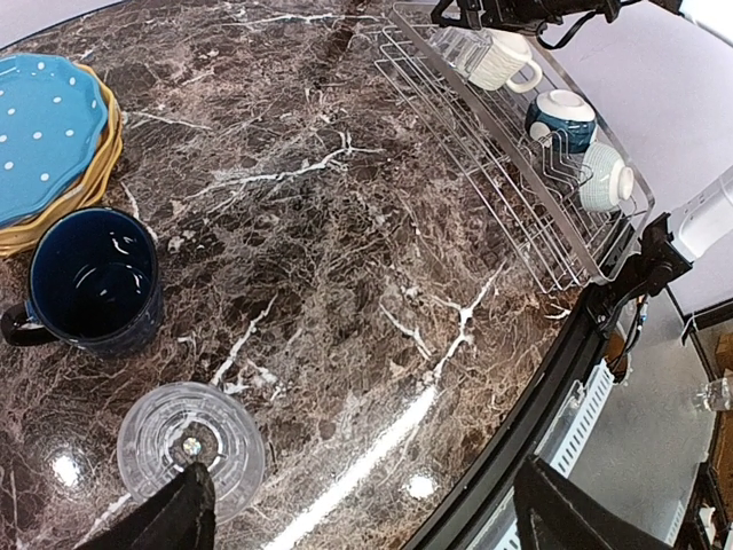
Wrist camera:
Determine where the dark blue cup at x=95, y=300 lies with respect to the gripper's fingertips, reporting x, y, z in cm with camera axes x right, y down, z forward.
[-20.8, -3.5, 17.0]
